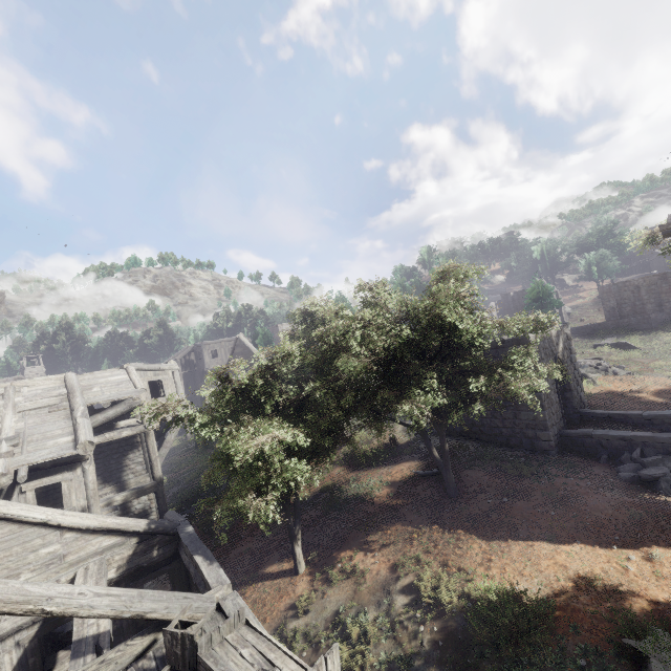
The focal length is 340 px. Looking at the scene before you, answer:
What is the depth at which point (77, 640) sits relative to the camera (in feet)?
21.5

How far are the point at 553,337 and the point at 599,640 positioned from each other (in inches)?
502

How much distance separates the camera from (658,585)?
7.66 m

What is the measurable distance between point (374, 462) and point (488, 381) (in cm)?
861

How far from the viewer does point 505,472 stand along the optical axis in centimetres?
1318

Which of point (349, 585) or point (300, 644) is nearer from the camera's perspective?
point (300, 644)

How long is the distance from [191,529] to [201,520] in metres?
8.71

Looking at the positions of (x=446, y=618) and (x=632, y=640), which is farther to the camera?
(x=446, y=618)

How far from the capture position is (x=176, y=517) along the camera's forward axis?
11.6 m

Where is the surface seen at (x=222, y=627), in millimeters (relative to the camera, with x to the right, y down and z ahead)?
(-1879, 4868, 5594)

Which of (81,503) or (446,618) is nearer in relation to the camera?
(446,618)

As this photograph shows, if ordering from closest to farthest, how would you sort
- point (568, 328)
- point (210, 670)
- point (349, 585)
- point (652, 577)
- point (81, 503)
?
point (210, 670), point (652, 577), point (349, 585), point (81, 503), point (568, 328)

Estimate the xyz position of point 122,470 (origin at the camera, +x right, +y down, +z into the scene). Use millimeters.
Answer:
(-10712, 6764, 16844)

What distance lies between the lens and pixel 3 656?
8180 mm

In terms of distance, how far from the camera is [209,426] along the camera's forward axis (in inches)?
390

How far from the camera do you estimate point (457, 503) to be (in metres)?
11.8

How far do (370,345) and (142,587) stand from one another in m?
9.93

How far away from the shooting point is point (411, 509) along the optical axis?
12.6 metres

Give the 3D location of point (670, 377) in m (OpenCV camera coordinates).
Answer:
(21.68, 2.75, 21.72)

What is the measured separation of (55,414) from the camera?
13.5 meters

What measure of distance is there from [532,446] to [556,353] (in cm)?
472

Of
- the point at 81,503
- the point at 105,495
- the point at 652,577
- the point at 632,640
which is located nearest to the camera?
the point at 632,640

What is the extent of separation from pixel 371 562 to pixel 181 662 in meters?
6.57
